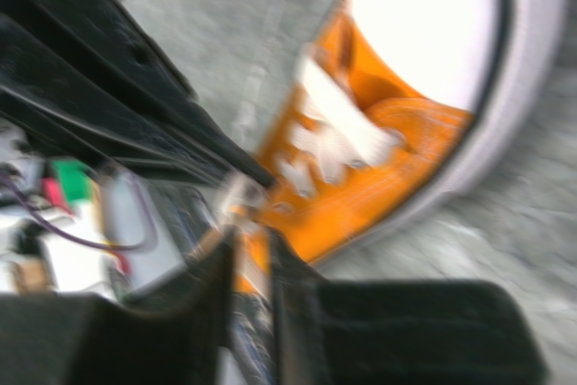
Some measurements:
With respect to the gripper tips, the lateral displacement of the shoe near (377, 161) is 4.5 cm to the right.
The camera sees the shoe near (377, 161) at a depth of 12.2 cm.
